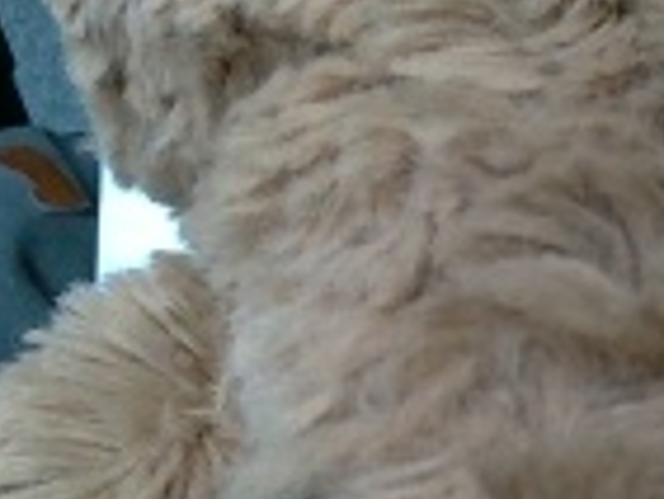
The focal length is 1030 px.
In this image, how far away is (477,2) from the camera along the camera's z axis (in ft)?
0.27

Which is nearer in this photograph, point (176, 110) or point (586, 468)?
point (586, 468)

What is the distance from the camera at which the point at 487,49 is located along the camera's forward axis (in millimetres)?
82

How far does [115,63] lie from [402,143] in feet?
0.11

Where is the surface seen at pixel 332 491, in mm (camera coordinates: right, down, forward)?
(0, 18, 74)

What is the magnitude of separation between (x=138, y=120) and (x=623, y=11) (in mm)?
46

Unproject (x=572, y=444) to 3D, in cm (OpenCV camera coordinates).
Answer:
(1.7, 1.4, 6.9)

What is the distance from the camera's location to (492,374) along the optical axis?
0.07 metres

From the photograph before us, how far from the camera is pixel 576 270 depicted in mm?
74

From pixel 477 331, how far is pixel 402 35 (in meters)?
0.03

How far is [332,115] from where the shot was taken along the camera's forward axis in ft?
0.28

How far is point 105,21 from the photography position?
0.330 feet

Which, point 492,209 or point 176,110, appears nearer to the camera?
point 492,209

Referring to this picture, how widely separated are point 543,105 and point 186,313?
5.1 cm

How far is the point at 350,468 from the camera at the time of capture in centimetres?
7.4

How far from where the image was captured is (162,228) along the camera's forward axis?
0.29 meters

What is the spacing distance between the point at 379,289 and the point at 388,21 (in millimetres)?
23

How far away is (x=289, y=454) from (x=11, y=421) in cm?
4.4

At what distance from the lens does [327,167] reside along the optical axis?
8.3 centimetres

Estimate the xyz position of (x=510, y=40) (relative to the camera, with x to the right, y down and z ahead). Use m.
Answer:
(0.014, -0.017, 0.083)
